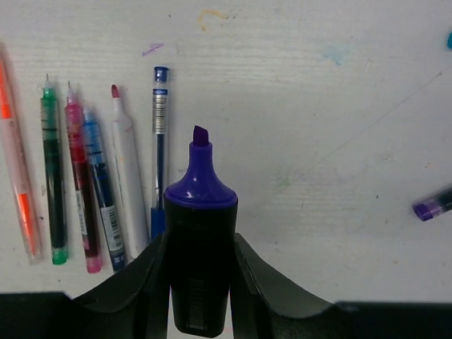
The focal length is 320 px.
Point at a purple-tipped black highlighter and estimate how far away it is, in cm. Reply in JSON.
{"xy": [200, 207], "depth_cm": 11.1}
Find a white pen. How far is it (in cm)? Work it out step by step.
Location: (124, 144)
Opposite edges: (118, 173), (139, 170)
Apparent size = sqrt((139 - 118)**2 + (173 - 170)**2) = 21 px
Physical size ~ 1.3 cm
Distance = focal length * physical size / apparent size = 320 * 1.3 / 21 = 19.8 cm
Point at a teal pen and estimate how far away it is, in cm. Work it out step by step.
Location: (53, 151)
Opposite edges: (47, 74), (60, 264)
Apparent size = sqrt((60 - 47)**2 + (264 - 74)**2) = 190 px
Physical size ~ 12.2 cm
Distance = focal length * physical size / apparent size = 320 * 12.2 / 190 = 20.5 cm
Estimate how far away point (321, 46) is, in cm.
16.8
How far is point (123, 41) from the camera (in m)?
0.178
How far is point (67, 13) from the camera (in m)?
0.178
